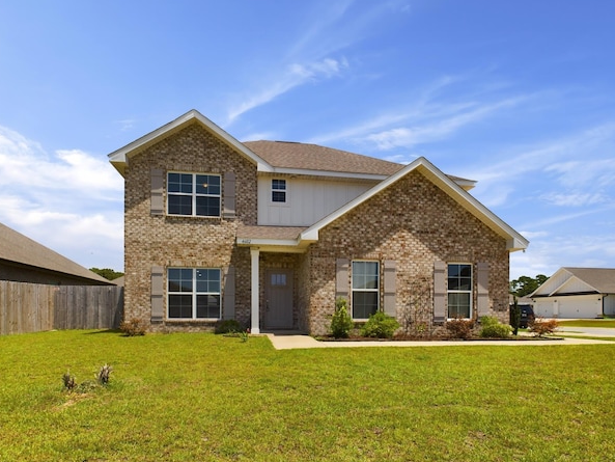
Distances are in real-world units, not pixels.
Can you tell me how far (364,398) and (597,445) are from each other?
2.72m

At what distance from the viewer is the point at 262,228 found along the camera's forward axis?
50.4ft

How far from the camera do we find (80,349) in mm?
10987

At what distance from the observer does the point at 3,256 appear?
18.0 meters

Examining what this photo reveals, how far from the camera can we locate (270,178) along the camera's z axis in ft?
53.1

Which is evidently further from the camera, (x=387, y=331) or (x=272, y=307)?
(x=272, y=307)

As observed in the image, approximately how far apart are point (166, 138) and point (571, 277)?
138 ft

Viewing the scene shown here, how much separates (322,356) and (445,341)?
541 cm

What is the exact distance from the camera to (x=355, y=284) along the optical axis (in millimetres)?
14115

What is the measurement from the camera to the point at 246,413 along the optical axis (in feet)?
17.9

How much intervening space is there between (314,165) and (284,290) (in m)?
4.84

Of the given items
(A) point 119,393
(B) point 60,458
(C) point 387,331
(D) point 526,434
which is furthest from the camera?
(C) point 387,331

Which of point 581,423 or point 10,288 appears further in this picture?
point 10,288

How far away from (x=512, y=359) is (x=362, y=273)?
5.54 meters

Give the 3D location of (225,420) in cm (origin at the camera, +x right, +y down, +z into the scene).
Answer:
(-97, 225, 518)

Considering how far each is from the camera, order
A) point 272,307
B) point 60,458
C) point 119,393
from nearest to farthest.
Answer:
point 60,458 → point 119,393 → point 272,307

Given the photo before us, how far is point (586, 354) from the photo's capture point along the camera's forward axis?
10.5 m

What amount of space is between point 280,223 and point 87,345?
737 centimetres

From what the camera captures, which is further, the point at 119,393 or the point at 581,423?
the point at 119,393

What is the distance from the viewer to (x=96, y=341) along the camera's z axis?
41.7 ft

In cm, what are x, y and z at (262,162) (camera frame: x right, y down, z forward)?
(-160, -245, 1561)

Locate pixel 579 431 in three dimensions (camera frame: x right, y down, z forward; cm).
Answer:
(312, 230, 508)

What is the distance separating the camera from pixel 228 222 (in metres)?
15.6
